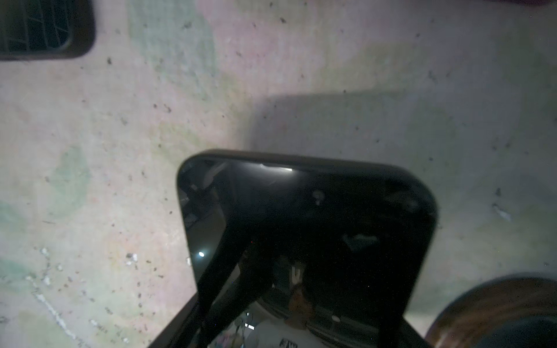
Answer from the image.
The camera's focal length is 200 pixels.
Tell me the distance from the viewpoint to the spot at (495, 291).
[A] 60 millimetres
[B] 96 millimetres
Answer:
B
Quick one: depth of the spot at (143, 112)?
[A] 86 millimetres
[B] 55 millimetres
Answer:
A
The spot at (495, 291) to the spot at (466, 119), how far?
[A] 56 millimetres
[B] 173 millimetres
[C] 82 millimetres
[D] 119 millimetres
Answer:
C
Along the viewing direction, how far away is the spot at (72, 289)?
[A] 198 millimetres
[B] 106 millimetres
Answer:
B
